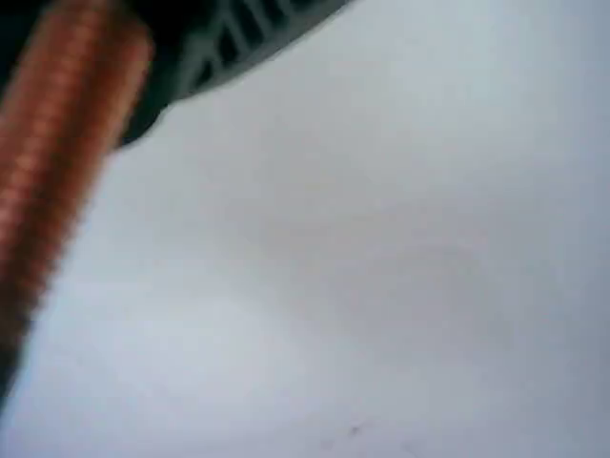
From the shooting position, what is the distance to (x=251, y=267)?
160 mm

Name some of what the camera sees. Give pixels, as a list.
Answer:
- thread [57,161]
